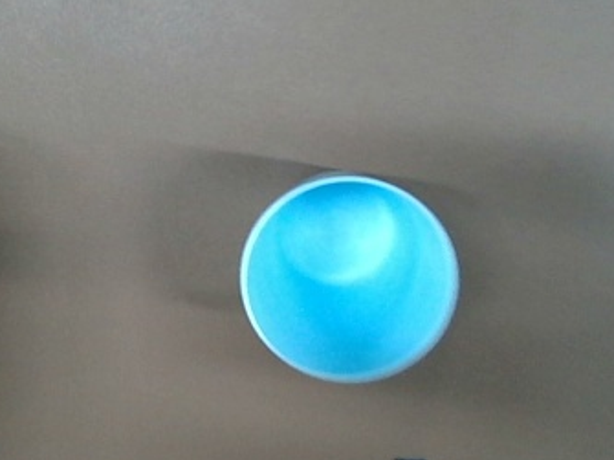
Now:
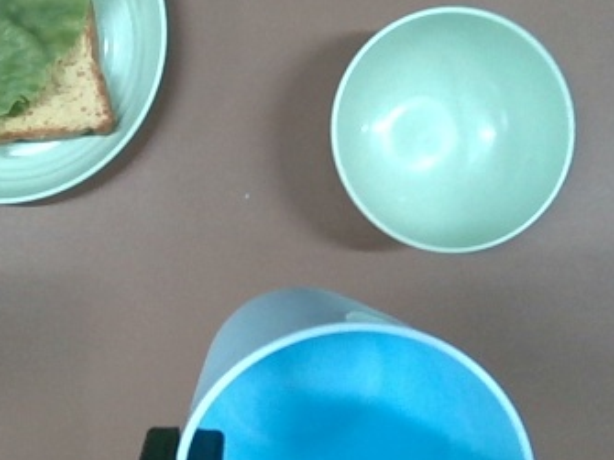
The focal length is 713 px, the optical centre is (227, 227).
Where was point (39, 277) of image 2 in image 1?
[453, 21]
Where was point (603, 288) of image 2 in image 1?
out of view
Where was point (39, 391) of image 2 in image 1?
[423, 179]
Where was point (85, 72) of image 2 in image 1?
out of view
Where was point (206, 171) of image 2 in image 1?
out of view
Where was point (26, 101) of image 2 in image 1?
out of view
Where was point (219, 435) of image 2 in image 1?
on the gripper
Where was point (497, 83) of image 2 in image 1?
out of view
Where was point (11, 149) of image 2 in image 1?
out of view
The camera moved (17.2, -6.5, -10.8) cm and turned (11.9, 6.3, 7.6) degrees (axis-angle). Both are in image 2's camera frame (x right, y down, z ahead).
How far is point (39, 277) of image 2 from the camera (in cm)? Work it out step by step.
Match in image 1: (453, 21)
Lens distortion: small
With the camera's turn undone = (453, 21) rotated by (-11.9, -6.3, -7.6) degrees = (345, 156)
Shift in x = 345 - 39 = 306 px
Pixels from centre = 345 - 227 = 118 px
Depth = (focal length * move right - pixels from centre * move ahead) / shift = (713 * 17.2 - 118 * (-10.8)) / 306 = (12263.6 - (-1274.4)) / 306 = 13538 / 306 = 44.2 cm
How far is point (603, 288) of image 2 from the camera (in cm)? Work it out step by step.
Match in image 1: out of view, so can't triangulate
Estimated depth ~ 44.7 cm
